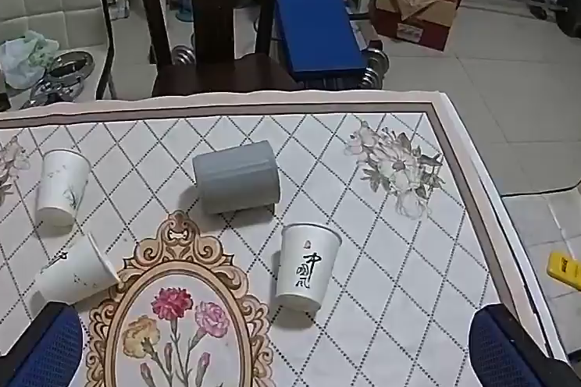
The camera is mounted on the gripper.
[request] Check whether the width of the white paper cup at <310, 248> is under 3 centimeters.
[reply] Nope.
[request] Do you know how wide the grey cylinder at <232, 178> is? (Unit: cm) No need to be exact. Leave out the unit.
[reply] 9
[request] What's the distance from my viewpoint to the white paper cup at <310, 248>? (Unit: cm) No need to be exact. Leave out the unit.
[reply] 48
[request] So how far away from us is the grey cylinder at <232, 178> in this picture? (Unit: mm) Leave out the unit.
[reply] 527
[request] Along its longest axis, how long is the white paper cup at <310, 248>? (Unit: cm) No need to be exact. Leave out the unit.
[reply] 9
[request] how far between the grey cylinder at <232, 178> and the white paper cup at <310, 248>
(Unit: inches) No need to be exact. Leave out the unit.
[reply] 5
